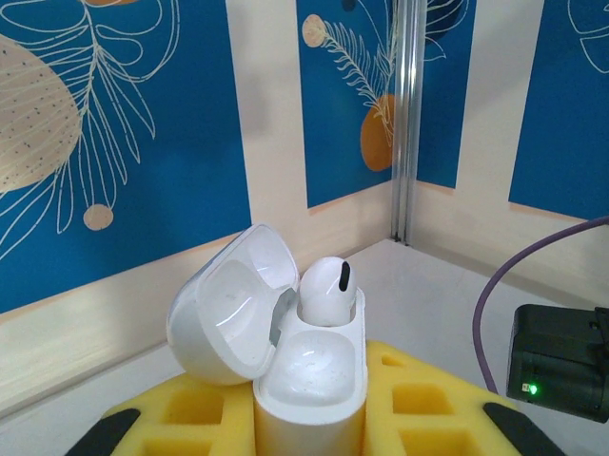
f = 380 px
**Question:** Compute the depth of the white charging case at (309, 381) in camera coordinates.
1) 7 centimetres 2) 12 centimetres
**Answer:** 1

**Question:** What depth does the camera see the spot at (535, 415) at?
1) 43 centimetres 2) 28 centimetres
**Answer:** 1

**Question:** If I'm looking through this camera, how far away is the spot at (503, 367)?
1) 50 centimetres 2) 101 centimetres
**Answer:** 1

**Question:** Estimate the camera's range to the spot at (64, 119).
1) 9 centimetres 2) 16 centimetres 3) 26 centimetres 4) 44 centimetres
**Answer:** 4

**Question:** Camera distance of the spot at (397, 284)?
1) 28 centimetres 2) 110 centimetres 3) 44 centimetres 4) 70 centimetres
**Answer:** 4

**Question:** How far away from the viewer does the spot at (162, 216) sit?
1) 55 centimetres 2) 120 centimetres
**Answer:** 1

**Question:** In this picture, how far from the camera is the spot at (286, 321)?
1) 17 centimetres 2) 8 centimetres
**Answer:** 2

